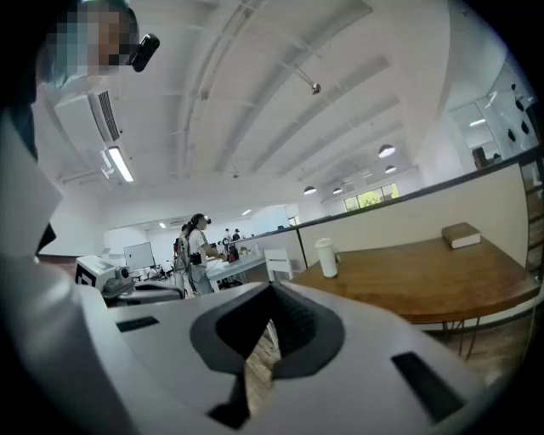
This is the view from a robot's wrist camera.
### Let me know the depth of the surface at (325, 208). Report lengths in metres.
5.630 m

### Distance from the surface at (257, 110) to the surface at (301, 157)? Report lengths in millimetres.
2909 mm

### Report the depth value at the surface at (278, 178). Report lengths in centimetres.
554.6 cm

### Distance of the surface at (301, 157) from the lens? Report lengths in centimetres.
478.4 cm

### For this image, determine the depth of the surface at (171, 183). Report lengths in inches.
131.1 in

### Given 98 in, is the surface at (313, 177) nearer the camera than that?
Nope

